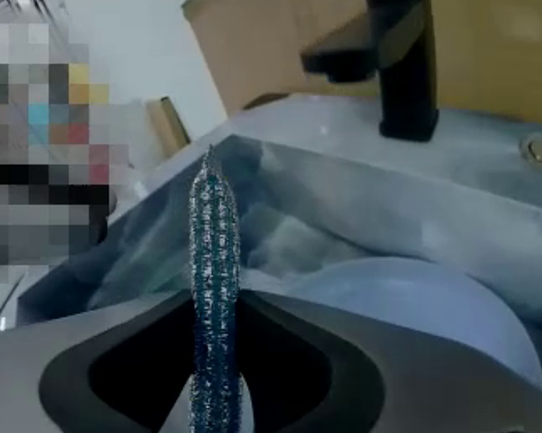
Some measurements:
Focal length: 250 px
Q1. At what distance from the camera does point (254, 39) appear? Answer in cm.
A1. 35.0

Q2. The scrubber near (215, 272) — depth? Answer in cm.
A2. 10.3

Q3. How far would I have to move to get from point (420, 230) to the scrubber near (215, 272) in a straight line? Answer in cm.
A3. 20.2

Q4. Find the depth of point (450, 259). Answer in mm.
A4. 225

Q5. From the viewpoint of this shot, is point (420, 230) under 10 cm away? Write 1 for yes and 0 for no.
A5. 0

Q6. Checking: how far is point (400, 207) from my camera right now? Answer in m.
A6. 0.224

